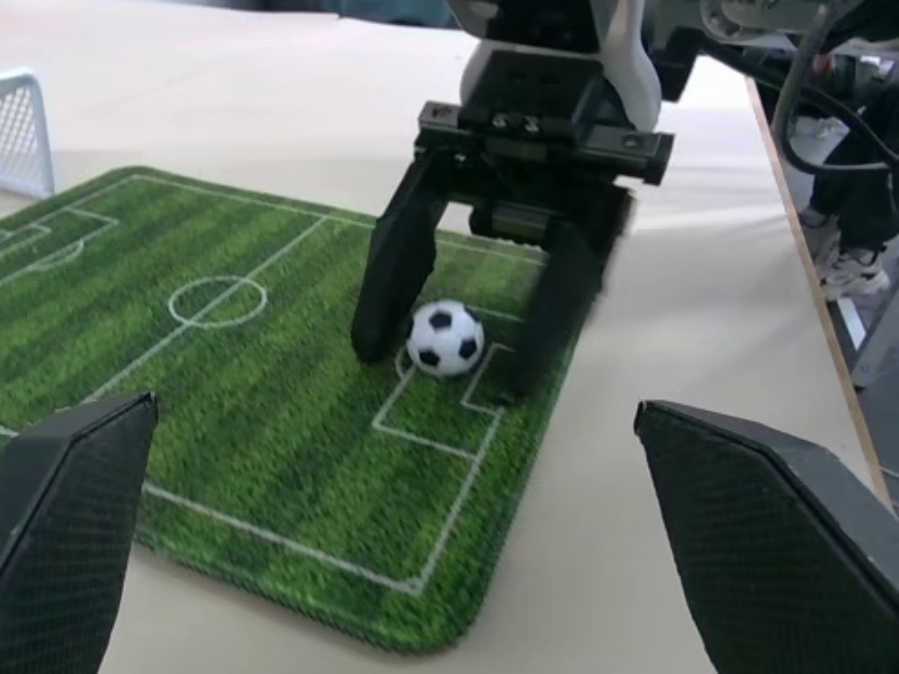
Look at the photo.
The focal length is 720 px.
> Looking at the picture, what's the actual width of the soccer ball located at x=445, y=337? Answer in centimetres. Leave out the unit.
2.4
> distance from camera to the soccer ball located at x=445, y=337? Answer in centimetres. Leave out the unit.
21.8
